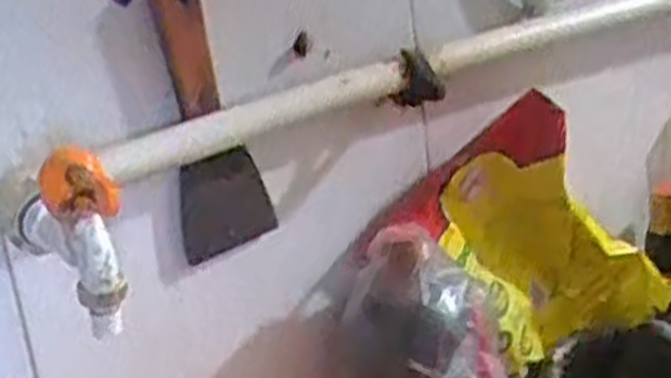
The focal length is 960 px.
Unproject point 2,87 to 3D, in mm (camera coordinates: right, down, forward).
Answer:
(-193, -59, 561)

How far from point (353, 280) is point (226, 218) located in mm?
108

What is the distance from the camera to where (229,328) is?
0.66m

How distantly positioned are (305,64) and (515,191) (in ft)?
0.65

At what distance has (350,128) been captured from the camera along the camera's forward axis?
2.229ft

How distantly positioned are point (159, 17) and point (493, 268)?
34.8cm

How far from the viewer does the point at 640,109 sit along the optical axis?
2.912 ft

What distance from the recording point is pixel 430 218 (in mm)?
707

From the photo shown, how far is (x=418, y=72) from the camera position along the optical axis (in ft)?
2.24

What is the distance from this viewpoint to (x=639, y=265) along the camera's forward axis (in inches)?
30.71

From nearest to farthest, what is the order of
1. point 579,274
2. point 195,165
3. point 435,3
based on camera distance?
point 195,165
point 435,3
point 579,274

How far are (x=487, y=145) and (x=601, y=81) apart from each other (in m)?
0.18

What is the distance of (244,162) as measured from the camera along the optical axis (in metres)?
0.65

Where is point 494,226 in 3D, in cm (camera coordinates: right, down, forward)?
(12.6, 3.0, 75.3)

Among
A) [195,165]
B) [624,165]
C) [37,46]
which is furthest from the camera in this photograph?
[624,165]

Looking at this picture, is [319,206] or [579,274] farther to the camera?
[579,274]

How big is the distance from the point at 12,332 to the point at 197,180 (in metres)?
0.15

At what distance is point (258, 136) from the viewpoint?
0.64m

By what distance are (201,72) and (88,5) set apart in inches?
3.07

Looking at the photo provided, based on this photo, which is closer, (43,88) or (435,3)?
(43,88)

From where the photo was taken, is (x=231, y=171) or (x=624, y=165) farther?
(x=624, y=165)

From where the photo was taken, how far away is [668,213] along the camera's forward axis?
0.82 meters

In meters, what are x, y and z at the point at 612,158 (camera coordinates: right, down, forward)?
(0.289, -0.032, 0.991)
